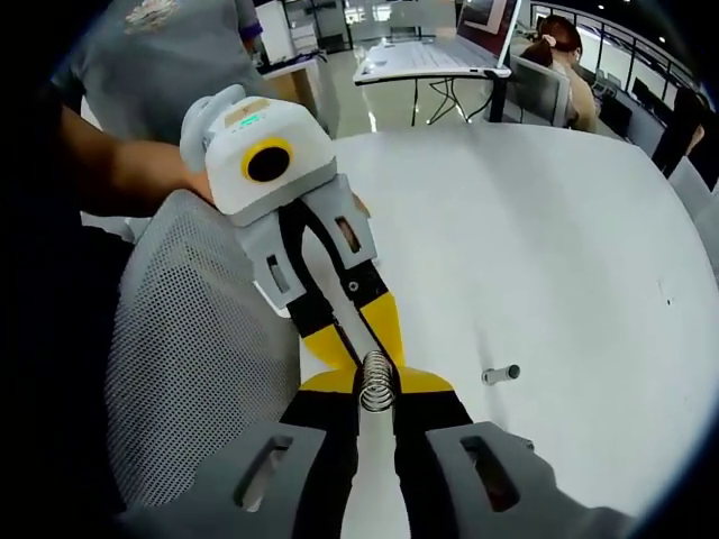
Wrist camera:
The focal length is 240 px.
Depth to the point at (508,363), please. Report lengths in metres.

About 0.190 m.

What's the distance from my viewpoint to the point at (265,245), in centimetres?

Close to 12.6 cm.

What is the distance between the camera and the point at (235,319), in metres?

0.199 m, roughly.

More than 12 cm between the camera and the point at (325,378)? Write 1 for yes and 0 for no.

0

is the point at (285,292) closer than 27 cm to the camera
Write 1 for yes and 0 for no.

1

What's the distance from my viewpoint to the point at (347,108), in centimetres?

Approximately 221.3 cm.

